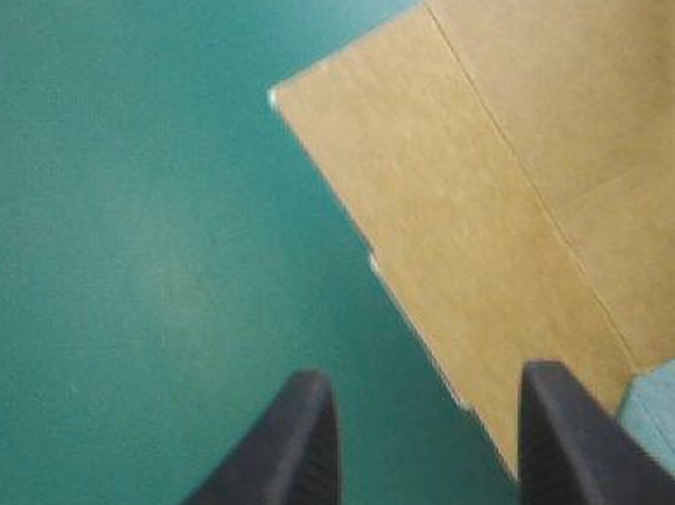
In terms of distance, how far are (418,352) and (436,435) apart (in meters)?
0.039

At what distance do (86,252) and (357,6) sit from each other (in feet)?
0.659

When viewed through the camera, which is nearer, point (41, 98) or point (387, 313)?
point (387, 313)

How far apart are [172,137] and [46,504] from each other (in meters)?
0.198

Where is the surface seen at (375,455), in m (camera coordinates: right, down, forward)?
(0.017, 0.090, 0.392)

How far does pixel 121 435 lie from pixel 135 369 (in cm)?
3.2

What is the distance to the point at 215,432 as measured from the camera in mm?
425

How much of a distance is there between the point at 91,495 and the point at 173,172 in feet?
0.556

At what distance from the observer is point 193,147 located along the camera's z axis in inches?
19.11

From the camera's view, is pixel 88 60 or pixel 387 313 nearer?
pixel 387 313

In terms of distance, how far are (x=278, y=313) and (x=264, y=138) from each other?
0.325 ft

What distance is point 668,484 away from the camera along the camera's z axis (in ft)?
0.275

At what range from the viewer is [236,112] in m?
0.482

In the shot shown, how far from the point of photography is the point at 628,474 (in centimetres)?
8.5

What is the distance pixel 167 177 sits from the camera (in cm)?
48.5

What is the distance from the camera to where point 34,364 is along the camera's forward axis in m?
0.476

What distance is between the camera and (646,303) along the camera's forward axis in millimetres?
363

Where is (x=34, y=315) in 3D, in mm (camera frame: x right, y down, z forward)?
(-162, 33, 487)

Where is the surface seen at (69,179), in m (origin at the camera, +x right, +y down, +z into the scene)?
(-0.152, -0.043, 0.511)

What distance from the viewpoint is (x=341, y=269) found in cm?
42.7
